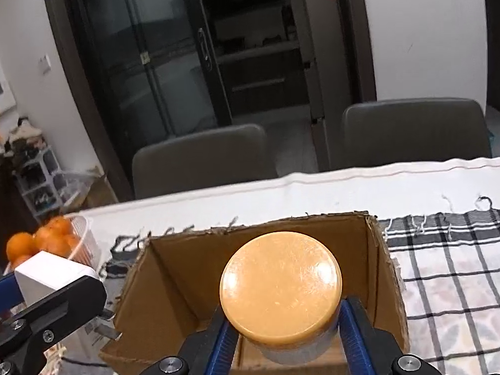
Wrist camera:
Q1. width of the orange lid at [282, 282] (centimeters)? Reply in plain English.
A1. A gripper closing on the orange lid at [282, 282] needs an opening of about 3.9 centimeters.

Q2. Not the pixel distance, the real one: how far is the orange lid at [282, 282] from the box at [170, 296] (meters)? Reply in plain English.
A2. From the orange lid at [282, 282] to the box at [170, 296] it is 0.275 meters.

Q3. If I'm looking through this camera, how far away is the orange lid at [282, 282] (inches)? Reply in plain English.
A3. The orange lid at [282, 282] appears at a camera distance of 3.8 inches.

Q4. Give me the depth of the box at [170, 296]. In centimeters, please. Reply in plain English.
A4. In this image, the depth of the box at [170, 296] is roughly 32.9 centimeters.

